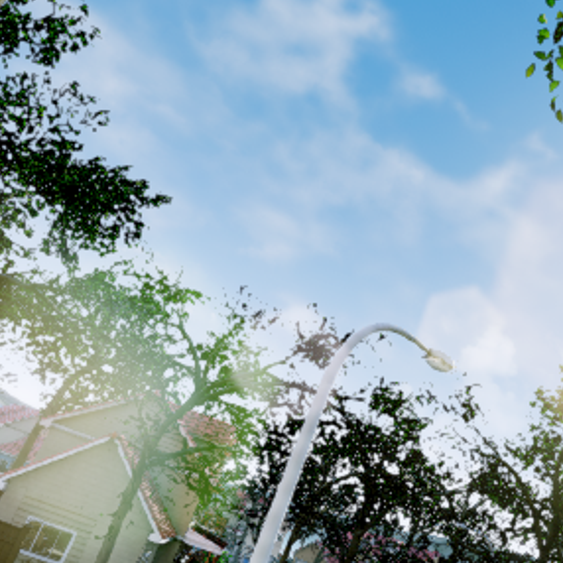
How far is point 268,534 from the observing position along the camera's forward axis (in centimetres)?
768

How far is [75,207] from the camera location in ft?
127

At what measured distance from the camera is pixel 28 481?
2719 centimetres

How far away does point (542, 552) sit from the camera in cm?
2636

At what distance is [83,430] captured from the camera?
32.9m

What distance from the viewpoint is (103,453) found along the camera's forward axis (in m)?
27.7
